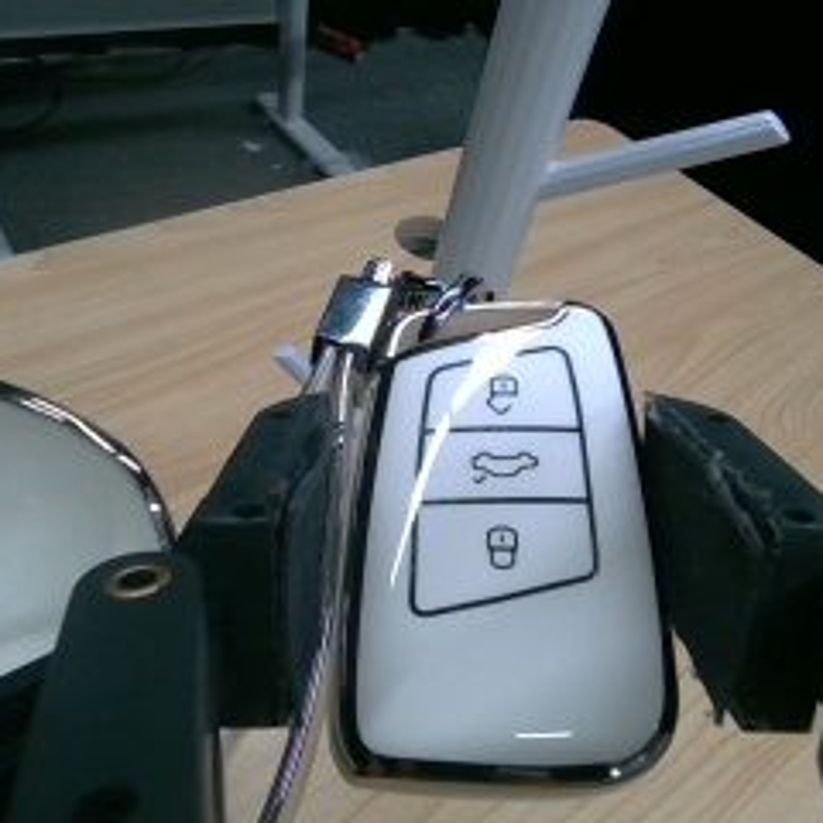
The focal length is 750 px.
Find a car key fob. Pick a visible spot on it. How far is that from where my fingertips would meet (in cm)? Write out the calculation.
Where the fingertips would meet: at (478, 461), depth ≈ 11.4 cm
Car key fob: at (509, 687), depth ≈ 8.3 cm
Ahead = object depth − fingertip depth = 8.3 − 11.4 = -3.1 cm
Right of the fingertips ≈ 0.1 cm
Down from the fingertips ≈ 2.3 cm
Straight-line distance = √(ahead² + right² + down²) = √((-3.1)² + 0.1² + 2.3²) = 3.9 cm
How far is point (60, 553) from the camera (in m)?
0.248
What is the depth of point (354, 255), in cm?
45.3
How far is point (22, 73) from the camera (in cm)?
190.0
